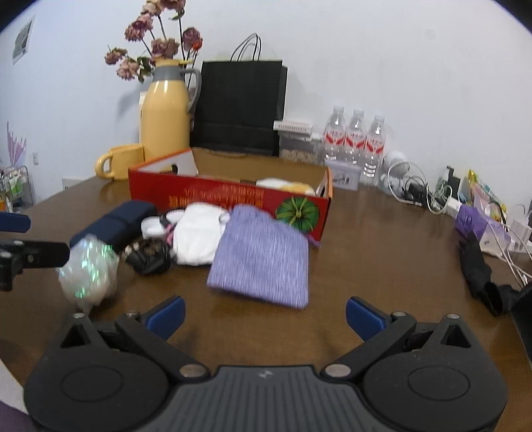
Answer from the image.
is the purple cloth pouch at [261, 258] more than 7 in across
Yes or no?
No
Which side of the image should the red box at [154, 186] move toward to become horizontally centred?
Right
From the red box at [154, 186], in which camera directions and by how much does the purple cloth pouch at [261, 258] lie? Left/right, up/down, forward/back please.
6.8 in to the right, 4.1 in down and 4.2 in back
